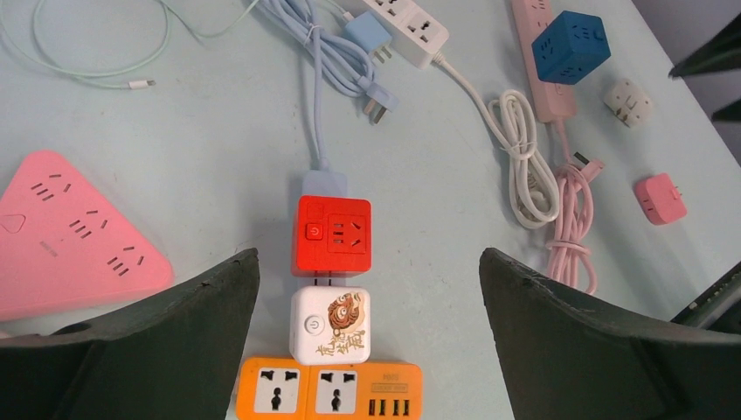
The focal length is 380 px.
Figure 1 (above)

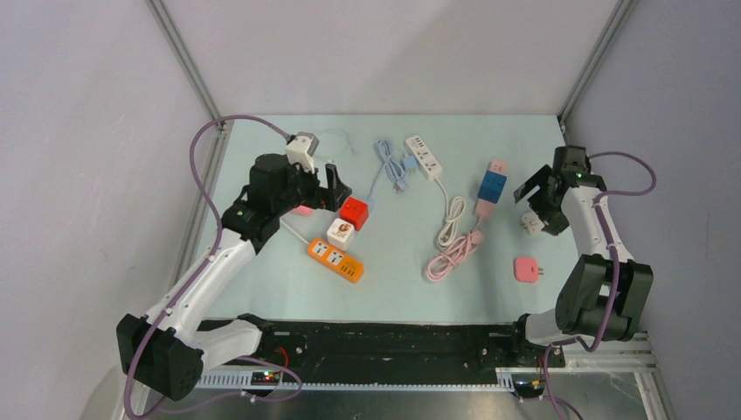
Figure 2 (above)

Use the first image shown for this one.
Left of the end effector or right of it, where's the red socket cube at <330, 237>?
I'd say left.
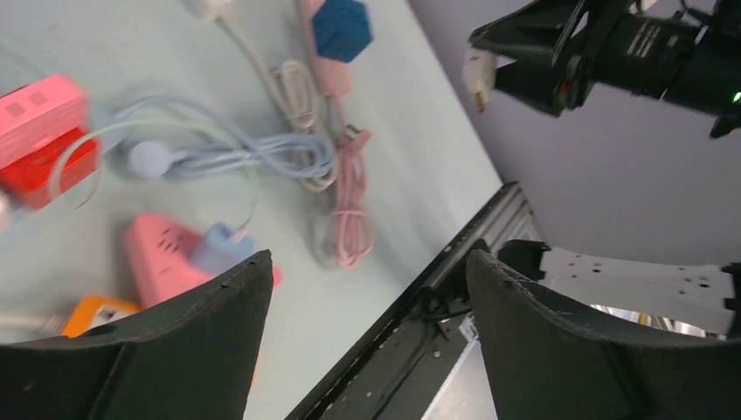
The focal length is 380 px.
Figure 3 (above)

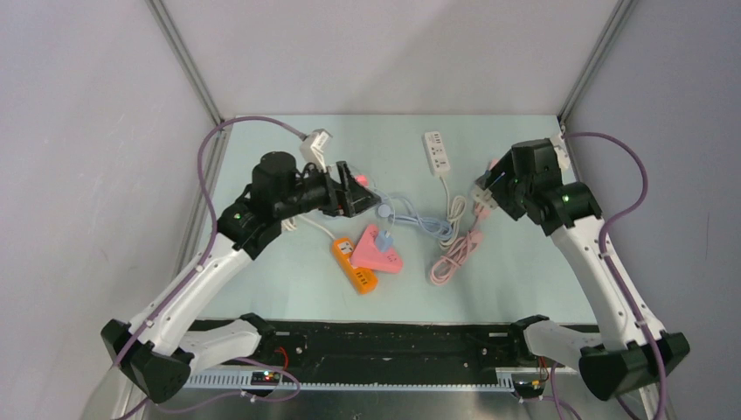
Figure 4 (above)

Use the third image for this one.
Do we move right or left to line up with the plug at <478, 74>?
Right, judging by the image.
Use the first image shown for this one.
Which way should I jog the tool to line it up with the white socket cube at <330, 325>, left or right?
left
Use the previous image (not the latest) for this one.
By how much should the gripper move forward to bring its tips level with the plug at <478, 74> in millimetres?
The plug at <478, 74> is 239mm ahead.
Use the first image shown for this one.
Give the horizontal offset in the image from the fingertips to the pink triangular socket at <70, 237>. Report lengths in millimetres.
Something like 235mm left.
